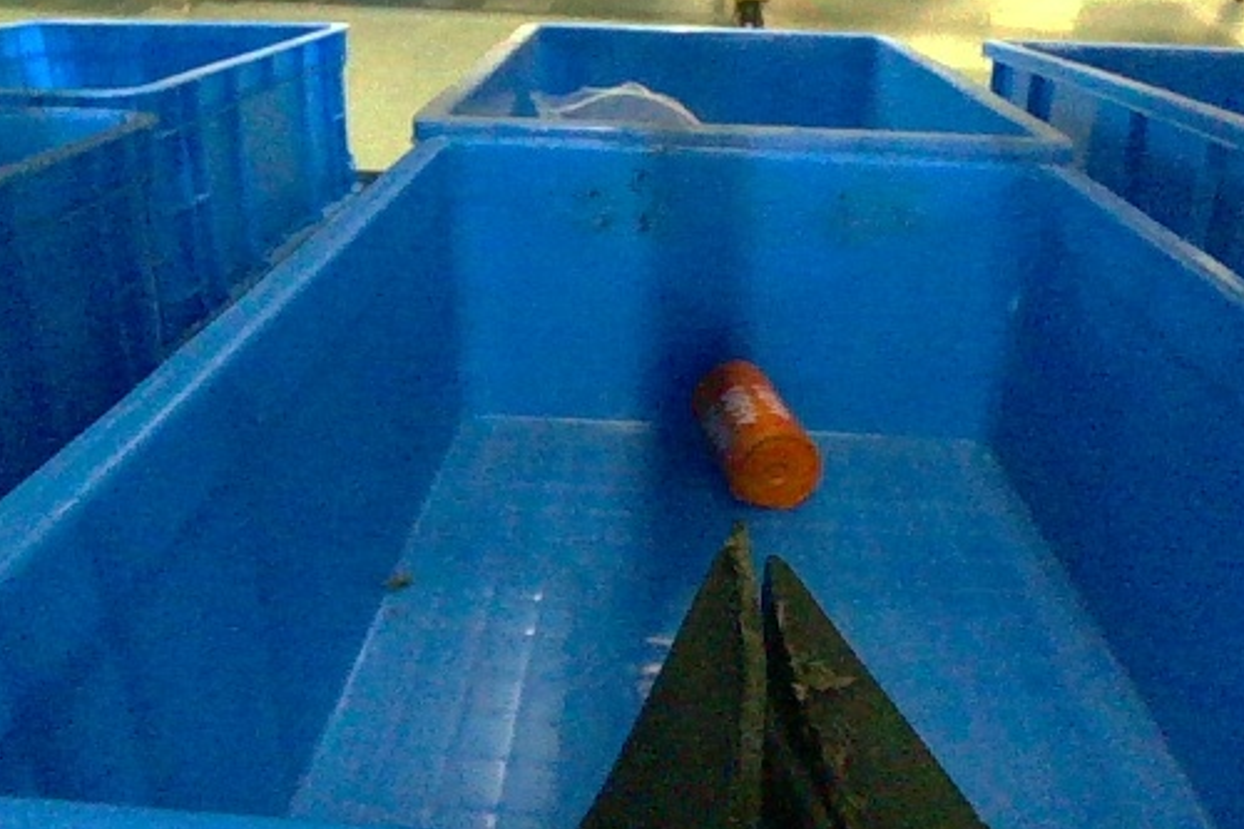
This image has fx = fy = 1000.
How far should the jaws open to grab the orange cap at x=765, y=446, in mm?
41
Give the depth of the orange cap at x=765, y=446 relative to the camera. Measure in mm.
470
